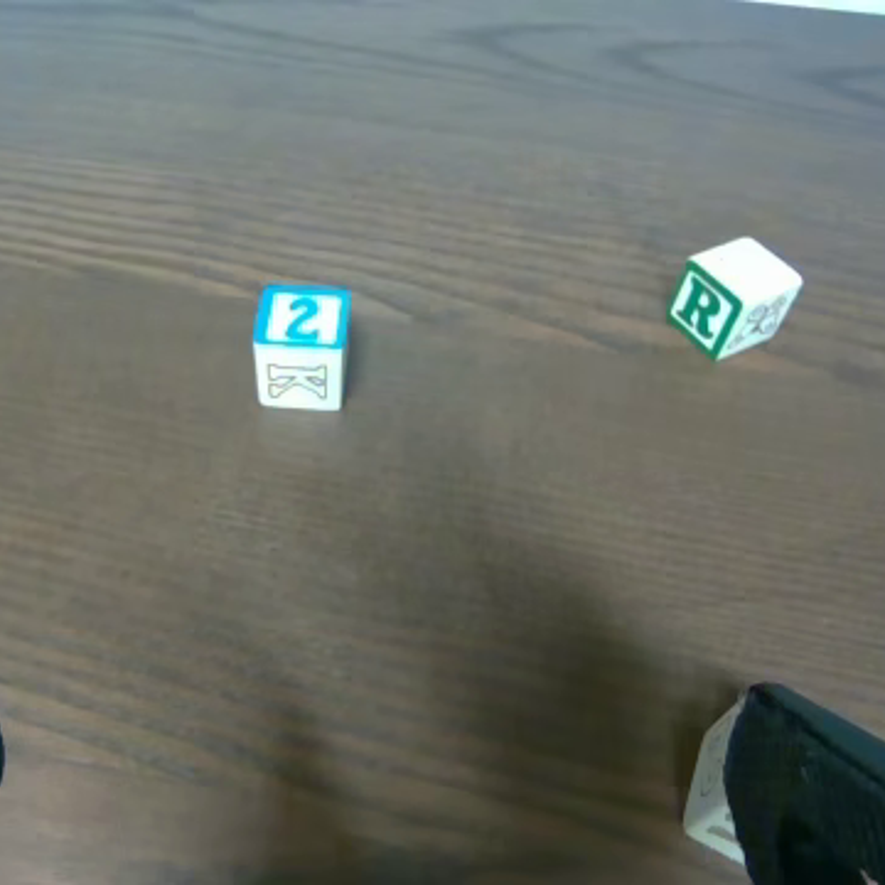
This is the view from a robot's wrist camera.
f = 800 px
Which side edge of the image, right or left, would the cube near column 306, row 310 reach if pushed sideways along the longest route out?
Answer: Right
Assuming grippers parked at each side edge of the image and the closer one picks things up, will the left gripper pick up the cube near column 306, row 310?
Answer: Yes
